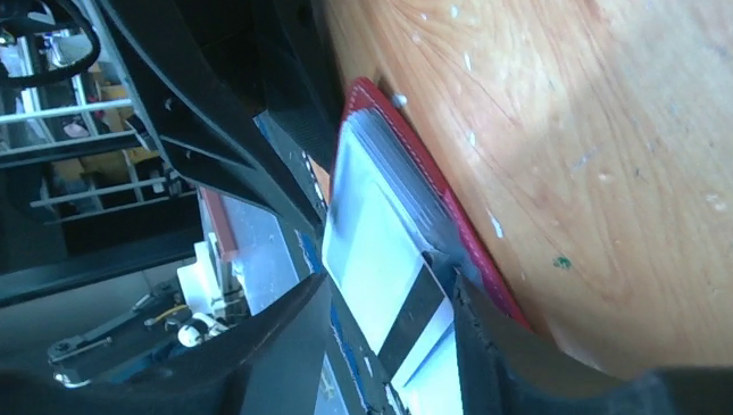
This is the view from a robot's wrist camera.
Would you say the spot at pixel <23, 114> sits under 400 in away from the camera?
yes

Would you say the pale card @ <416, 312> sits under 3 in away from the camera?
no

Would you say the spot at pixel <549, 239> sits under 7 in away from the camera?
yes

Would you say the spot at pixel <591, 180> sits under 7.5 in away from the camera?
yes

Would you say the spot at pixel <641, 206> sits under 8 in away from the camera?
yes

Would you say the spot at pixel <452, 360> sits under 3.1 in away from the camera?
no

